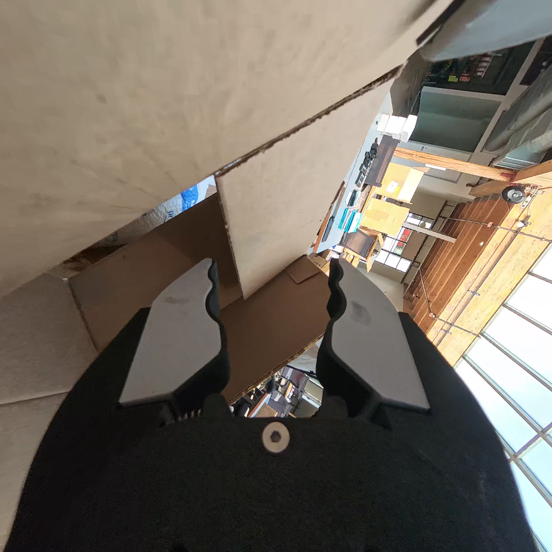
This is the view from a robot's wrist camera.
Relative to the camera, pixel (237, 208) sits at a depth of 100 mm.
Relative to the camera, pixel (260, 222) sits at a depth of 121 mm.
Relative to the camera, pixel (543, 540) sits at a depth of 3681 mm.
Relative to the camera, pixel (278, 285) sits at a depth of 225 mm.
